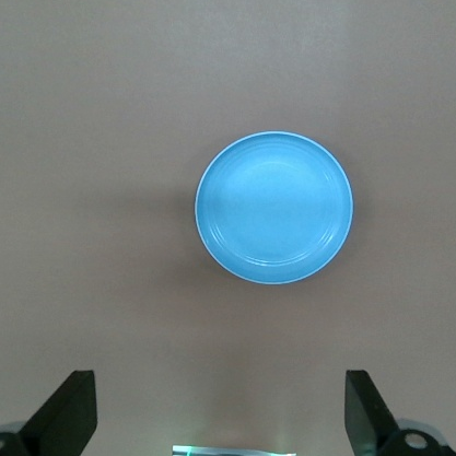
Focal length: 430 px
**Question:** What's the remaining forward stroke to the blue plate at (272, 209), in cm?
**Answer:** 38.9 cm

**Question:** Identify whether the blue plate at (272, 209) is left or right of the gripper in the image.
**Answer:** right

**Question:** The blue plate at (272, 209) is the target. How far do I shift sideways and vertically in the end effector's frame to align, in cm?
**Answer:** 4.1 cm right, then 4.1 cm up

